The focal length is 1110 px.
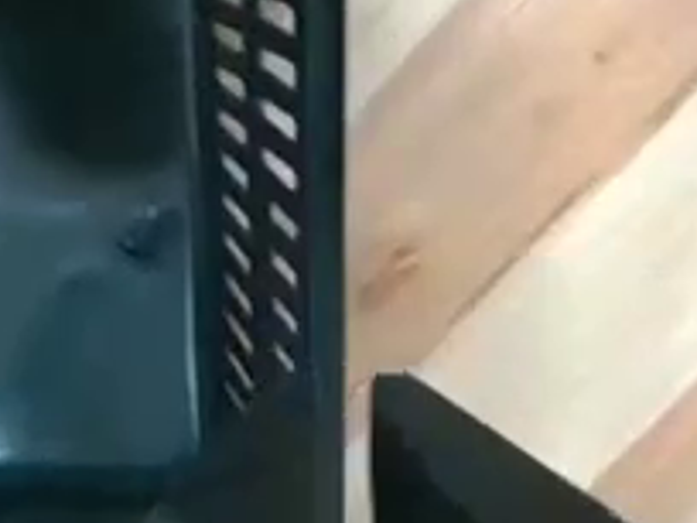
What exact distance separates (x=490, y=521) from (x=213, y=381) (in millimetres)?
117

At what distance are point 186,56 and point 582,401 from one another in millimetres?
101

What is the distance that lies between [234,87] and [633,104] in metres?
0.08

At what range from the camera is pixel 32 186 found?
0.18 metres

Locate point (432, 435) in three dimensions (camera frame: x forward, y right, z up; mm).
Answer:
(90, 6, -14)

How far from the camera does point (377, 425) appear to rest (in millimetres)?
93

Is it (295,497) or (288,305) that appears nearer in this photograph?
(295,497)

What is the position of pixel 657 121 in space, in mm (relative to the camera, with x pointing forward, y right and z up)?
(197, 53, 25)

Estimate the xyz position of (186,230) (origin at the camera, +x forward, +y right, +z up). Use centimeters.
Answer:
(18.3, -2.7, 0.5)

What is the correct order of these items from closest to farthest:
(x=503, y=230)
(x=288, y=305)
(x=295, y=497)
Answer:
1. (x=295, y=497)
2. (x=288, y=305)
3. (x=503, y=230)

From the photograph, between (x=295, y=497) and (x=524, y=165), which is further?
(x=524, y=165)

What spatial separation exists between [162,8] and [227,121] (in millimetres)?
22

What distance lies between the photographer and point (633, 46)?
0.627 ft

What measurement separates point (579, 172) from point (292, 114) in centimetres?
7.7

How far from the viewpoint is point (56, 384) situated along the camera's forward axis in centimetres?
18.9

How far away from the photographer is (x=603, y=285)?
8.17 inches

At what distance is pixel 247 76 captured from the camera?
0.15 meters

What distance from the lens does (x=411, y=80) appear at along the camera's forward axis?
18.6 centimetres

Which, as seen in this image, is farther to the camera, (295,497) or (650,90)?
(650,90)

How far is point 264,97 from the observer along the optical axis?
0.470ft

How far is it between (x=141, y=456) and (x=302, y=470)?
12.1cm

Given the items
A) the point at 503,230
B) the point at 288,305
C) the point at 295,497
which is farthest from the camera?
the point at 503,230

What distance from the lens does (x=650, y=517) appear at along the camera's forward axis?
0.752 ft
